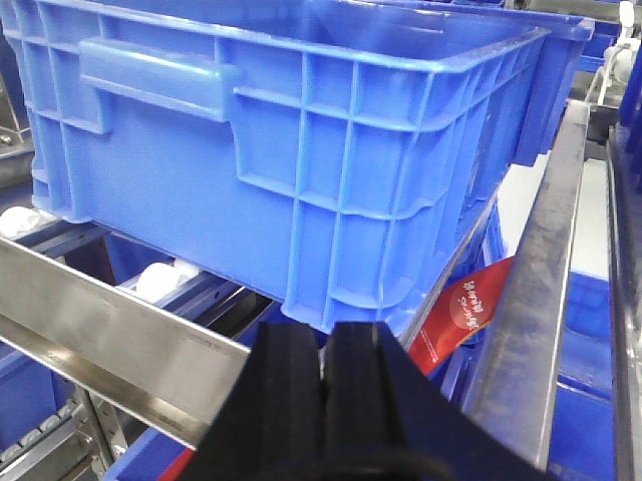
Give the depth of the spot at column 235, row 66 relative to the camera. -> 25.3 cm
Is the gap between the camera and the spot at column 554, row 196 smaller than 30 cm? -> no
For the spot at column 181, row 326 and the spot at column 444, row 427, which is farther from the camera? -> the spot at column 181, row 326
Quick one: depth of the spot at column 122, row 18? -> 27.6 cm
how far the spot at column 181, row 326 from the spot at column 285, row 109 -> 12.1 cm
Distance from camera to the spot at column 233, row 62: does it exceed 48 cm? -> no
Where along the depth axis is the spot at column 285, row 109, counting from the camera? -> 24.8 cm
